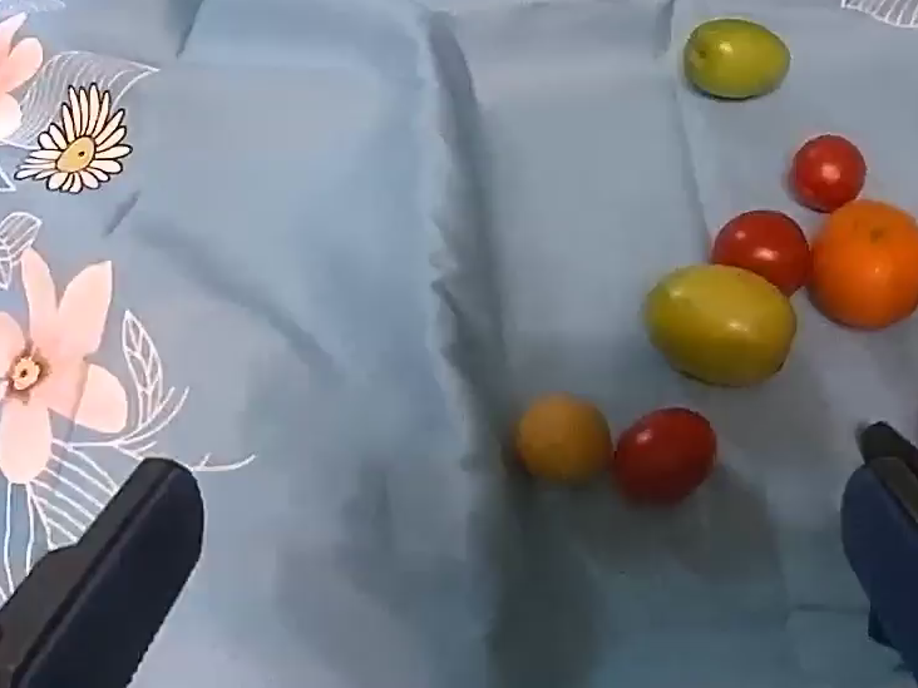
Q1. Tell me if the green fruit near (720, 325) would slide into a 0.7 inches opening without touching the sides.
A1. Nope

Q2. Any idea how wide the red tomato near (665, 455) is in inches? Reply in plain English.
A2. Just about 1.2 inches.

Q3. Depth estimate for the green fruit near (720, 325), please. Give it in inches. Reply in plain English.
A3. 8.3 inches.

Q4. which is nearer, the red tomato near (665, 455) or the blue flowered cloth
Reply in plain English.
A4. The closer one is the red tomato.

